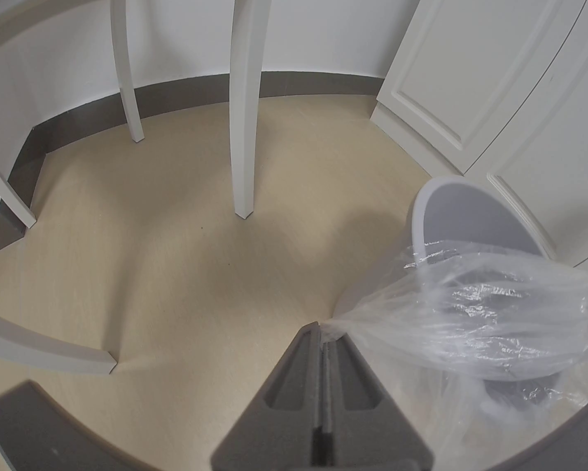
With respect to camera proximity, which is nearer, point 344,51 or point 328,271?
point 328,271

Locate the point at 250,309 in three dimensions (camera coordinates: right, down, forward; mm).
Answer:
(-66, 112, 316)

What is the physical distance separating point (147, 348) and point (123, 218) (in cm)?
23.9

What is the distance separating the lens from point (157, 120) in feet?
1.673

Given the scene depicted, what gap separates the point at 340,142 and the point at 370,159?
10.4 cm

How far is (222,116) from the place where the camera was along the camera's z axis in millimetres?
557

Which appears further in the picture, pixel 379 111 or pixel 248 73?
pixel 379 111

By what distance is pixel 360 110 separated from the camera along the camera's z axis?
0.736 m

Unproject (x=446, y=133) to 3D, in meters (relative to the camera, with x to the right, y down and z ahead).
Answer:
(0.433, -0.290, 0.469)

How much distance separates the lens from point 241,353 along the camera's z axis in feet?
0.927

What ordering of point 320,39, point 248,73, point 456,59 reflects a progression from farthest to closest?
point 320,39
point 456,59
point 248,73

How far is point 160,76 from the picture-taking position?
43.7cm

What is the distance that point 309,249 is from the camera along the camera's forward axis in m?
0.386

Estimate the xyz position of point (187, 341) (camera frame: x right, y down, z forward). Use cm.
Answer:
(-15.5, 15.1, 27.7)

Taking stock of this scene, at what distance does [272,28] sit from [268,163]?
0.429m

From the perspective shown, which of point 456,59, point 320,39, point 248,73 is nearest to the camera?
point 248,73

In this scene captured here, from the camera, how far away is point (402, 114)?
1.856 feet

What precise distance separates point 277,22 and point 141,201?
0.601 meters

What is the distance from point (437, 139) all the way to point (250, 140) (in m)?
0.559

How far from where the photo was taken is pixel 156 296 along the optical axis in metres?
0.299

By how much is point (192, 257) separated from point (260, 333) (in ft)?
0.537

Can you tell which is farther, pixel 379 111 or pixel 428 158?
pixel 379 111

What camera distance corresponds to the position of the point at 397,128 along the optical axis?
617 mm
